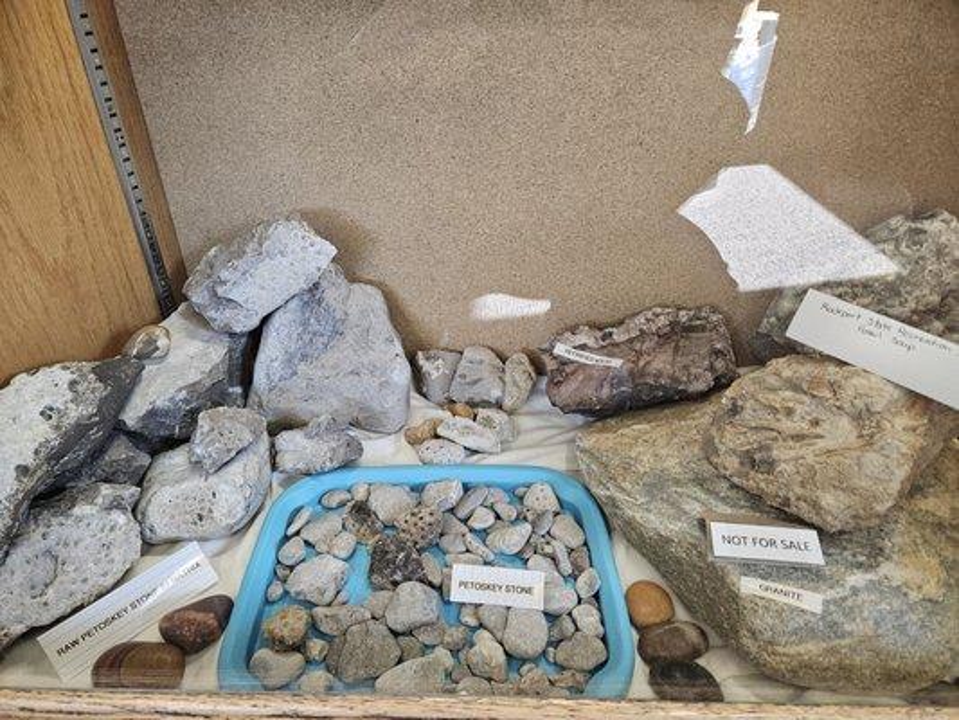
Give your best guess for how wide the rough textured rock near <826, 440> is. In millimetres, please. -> Edge to edge, the rough textured rock near <826, 440> spans 186 mm.
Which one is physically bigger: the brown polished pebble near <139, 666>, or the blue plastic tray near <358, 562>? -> Setting the brown polished pebble near <139, 666> against the blue plastic tray near <358, 562>, the bigger one is the blue plastic tray.
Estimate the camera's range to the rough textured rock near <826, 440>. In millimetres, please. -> The camera's distance to the rough textured rock near <826, 440> comes out to 733 mm.
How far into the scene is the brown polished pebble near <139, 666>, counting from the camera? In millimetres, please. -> Judging by eye, the brown polished pebble near <139, 666> is 677 mm from the camera.
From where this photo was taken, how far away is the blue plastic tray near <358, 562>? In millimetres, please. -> The scene depth at the blue plastic tray near <358, 562> is 793 mm.
